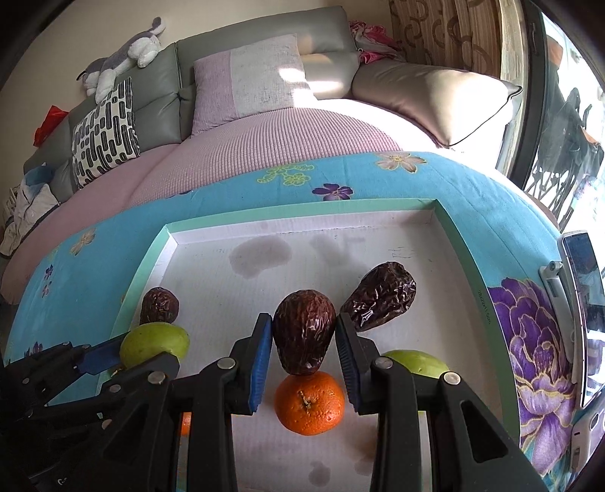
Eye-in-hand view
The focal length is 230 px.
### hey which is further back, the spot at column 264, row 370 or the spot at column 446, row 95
The spot at column 446, row 95

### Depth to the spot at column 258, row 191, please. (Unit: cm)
About 29.4 cm

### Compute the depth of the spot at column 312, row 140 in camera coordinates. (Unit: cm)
About 39.0 cm

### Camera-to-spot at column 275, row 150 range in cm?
About 38.7 cm

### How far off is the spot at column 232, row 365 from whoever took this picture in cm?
About 7.6 cm

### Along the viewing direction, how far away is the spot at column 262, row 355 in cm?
About 8.9 cm

